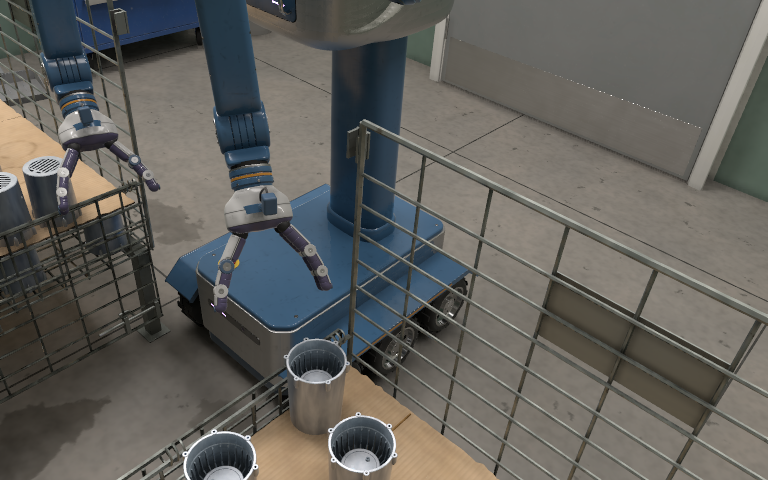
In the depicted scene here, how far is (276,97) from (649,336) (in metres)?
2.345

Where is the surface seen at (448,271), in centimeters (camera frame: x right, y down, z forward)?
(15.9, 7.7, 161.2)

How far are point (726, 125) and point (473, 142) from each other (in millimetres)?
895

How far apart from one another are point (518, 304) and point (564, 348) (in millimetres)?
1076

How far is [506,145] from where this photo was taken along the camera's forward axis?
8.541ft

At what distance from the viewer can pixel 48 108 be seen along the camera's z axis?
8.440ft

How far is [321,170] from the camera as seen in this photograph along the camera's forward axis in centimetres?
234.7

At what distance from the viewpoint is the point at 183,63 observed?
9.901ft

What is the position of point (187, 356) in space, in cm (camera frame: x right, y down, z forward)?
(-48.0, 28.5, 160.1)

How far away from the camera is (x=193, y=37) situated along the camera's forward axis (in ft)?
10.779

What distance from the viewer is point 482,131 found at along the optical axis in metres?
2.686

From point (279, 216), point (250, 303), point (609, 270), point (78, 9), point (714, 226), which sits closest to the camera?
point (279, 216)

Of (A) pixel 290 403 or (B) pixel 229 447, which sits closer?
(B) pixel 229 447

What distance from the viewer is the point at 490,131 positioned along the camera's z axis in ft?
8.830

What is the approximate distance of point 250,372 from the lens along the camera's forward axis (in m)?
1.515

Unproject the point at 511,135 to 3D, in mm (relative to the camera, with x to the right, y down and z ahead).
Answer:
(521, -427, 2676)

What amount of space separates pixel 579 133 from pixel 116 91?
1.927 m

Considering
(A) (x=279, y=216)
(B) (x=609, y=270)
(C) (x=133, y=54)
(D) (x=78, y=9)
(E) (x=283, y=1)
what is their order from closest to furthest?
(A) (x=279, y=216), (E) (x=283, y=1), (B) (x=609, y=270), (D) (x=78, y=9), (C) (x=133, y=54)

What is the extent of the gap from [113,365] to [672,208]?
1871mm

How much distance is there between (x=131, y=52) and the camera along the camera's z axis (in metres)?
3.076

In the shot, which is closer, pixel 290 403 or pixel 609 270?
pixel 290 403

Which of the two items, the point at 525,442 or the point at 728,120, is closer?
the point at 525,442

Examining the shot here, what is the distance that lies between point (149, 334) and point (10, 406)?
33.4 cm
